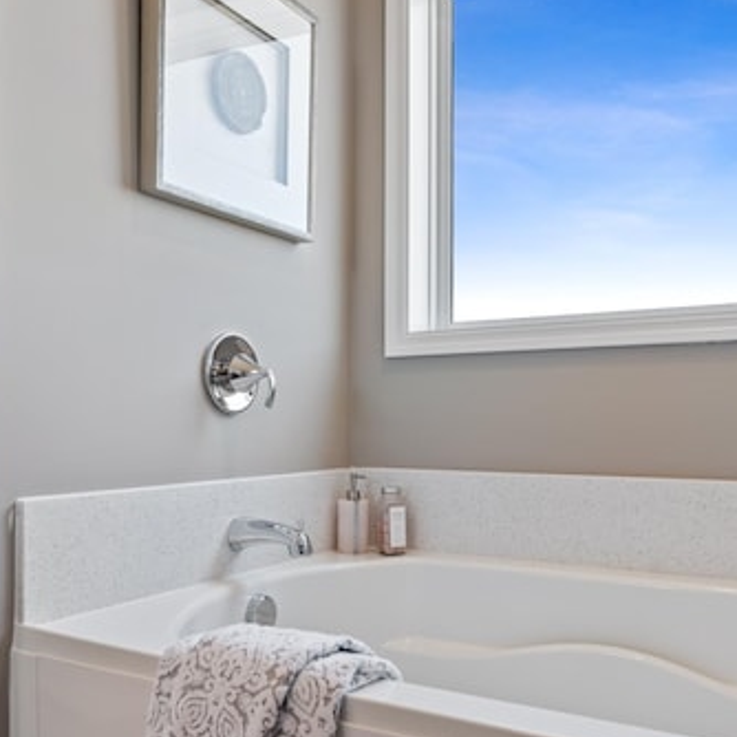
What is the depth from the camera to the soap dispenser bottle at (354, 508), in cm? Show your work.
Edges: (352, 472), (352, 554)
Physical size across the line of sight ≈ 21.1 cm
Size in pixels = 554 - 472 = 82 px
Focal length ≈ 790 px
Depth = focal length × physical size / size in pixels = 790 × 21.1 / 82 = 203.3 cm
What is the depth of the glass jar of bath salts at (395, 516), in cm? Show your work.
Edges: (393, 485), (392, 556)
Physical size across the line of sight ≈ 17.8 cm
Size in pixels = √((393 - 392)² + (556 - 485)²) = 71 px
Depth = focal length × physical size / size in pixels = 790 × 17.8 / 71 = 198.1 cm
